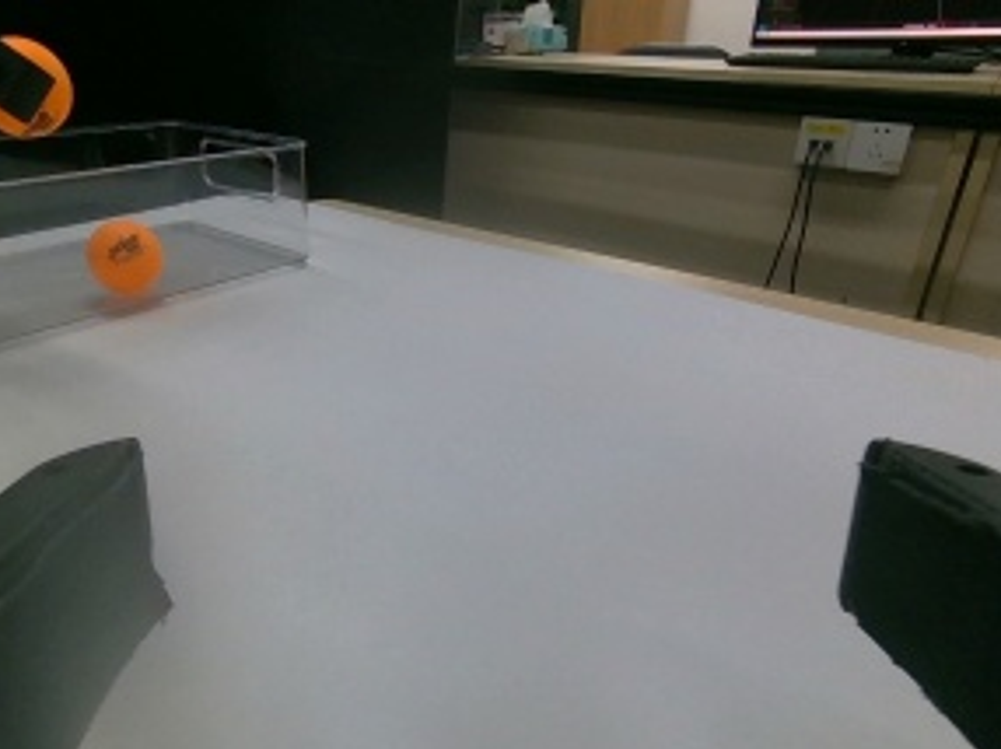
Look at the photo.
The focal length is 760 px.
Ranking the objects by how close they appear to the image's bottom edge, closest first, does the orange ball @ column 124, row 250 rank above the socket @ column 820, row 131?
Yes
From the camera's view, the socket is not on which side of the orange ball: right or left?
Left
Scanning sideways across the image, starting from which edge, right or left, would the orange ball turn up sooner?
Left
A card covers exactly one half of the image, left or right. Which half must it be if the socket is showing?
Left
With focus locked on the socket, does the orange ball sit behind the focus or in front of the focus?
In front of the focus
